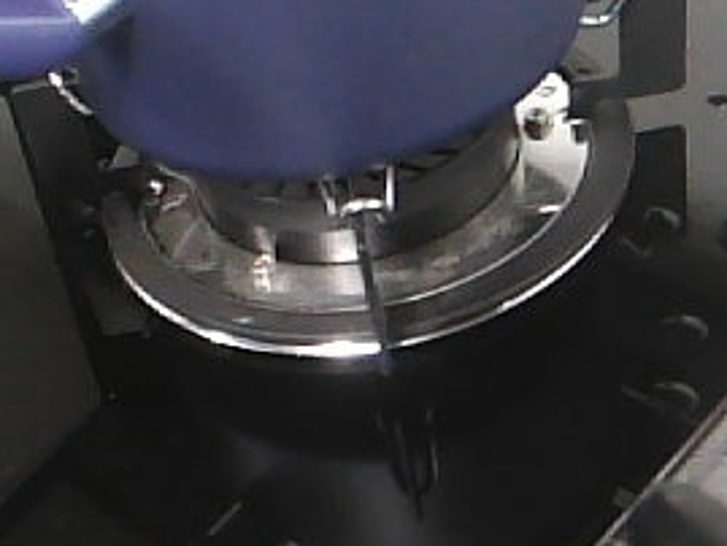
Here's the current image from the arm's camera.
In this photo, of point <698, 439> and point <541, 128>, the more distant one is point <541, 128>.
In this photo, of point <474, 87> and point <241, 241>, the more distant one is point <241, 241>.
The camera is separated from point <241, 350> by 40.4 cm.
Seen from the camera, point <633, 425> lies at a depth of 36.8 cm.
